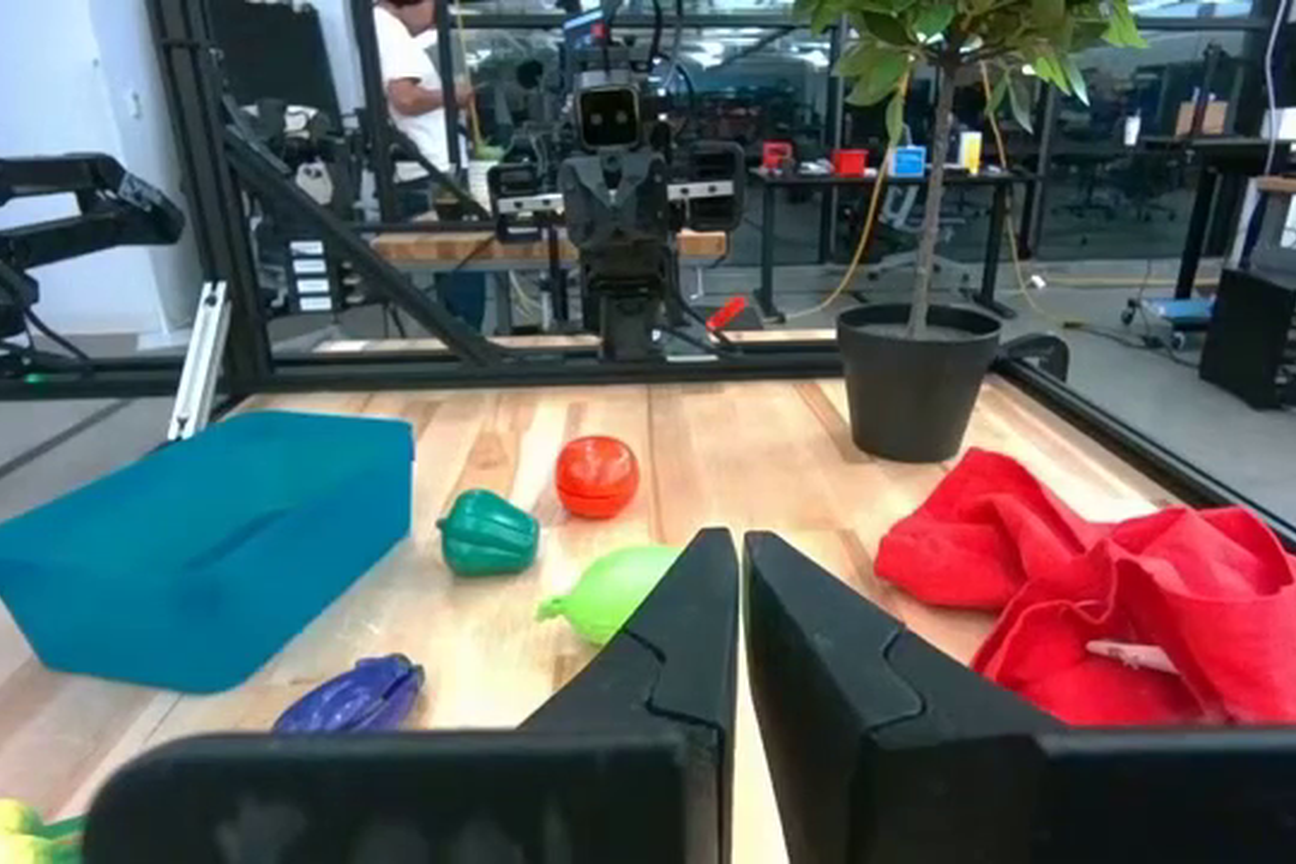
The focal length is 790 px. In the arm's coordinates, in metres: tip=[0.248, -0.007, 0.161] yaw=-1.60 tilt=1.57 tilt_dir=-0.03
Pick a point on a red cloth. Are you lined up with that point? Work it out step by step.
Red cloth: at (1158, 589)
Where the gripper would land if lowered straight down: below the image
Error right in the image ≈ 0.175 m
Error up in the image ≈ 0.168 m
Image right, in the arm's axes = (cos(yaw), sin(yaw)) = (cos(-1.60), sin(-1.60)) = (-0.029, -1.000)
Image up, in the arm's axes = (-sin(yaw), cos(yaw)) = (1.000, -0.029)
Move = error right × image right + error up × image up = 0.175 × (-0.029, -1.000) + 0.168 × (1.000, -0.029) = (0.163, -0.180) m
Target = tip + move = (0.248, -0.007) + (0.163, -0.180) = (0.411, -0.187) m
Length of the move = √(0.163² + (-0.180)²) = 0.243 m
Lined up (within 0.02 m)? 0.243 ≥ 0.02, so no
